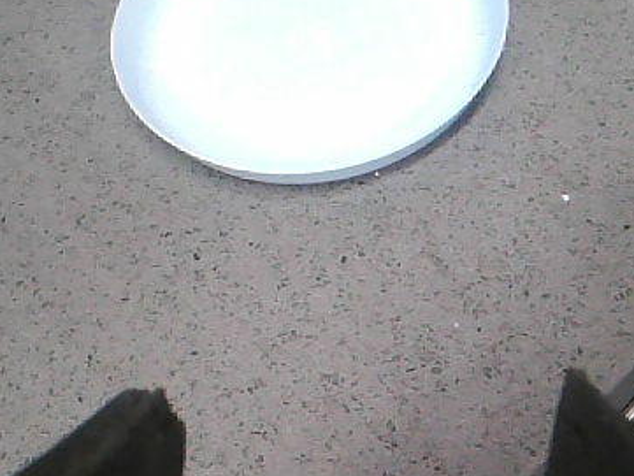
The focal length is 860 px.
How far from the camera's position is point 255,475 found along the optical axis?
308mm

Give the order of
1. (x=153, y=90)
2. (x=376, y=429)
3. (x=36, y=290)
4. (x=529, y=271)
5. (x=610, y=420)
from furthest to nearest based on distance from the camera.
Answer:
(x=153, y=90)
(x=36, y=290)
(x=529, y=271)
(x=376, y=429)
(x=610, y=420)

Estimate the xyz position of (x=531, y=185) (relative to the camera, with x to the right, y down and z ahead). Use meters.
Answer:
(0.090, -0.022, 0.358)

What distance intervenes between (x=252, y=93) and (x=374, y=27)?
0.226ft

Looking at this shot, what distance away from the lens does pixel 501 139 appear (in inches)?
14.68

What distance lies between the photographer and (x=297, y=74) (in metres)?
0.405

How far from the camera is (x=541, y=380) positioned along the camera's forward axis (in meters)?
0.312

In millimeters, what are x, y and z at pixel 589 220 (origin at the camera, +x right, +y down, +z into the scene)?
(111, -7, 345)

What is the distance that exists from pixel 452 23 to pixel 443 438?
0.663ft

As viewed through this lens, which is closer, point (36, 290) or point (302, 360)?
point (302, 360)

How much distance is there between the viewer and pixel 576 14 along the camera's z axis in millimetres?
406

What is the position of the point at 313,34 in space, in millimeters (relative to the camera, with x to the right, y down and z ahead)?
(-1, -98, 418)

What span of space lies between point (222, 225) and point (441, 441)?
132mm

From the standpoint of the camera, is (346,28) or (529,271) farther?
(346,28)

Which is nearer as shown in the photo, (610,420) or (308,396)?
(610,420)

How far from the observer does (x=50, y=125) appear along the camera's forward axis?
41.3cm

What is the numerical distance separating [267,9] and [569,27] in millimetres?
146

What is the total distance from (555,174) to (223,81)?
0.522 feet

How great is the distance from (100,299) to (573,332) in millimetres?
189

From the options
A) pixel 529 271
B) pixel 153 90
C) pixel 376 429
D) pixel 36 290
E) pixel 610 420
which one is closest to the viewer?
pixel 610 420

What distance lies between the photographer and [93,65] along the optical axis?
0.430 meters

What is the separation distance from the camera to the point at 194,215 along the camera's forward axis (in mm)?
373

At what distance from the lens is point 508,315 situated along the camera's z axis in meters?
0.328
